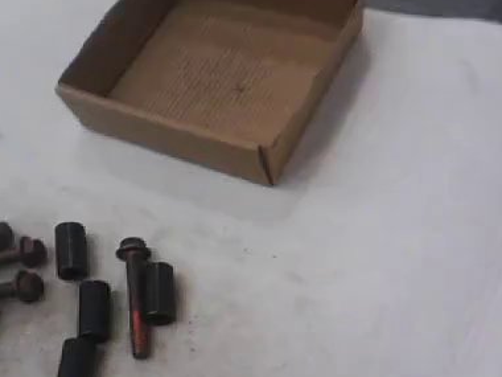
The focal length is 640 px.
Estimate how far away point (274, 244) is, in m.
0.385
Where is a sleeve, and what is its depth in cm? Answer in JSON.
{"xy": [161, 291], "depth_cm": 36.5}
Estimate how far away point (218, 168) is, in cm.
41.5
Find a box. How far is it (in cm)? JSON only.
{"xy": [167, 131], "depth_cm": 40.1}
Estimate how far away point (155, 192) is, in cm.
41.9
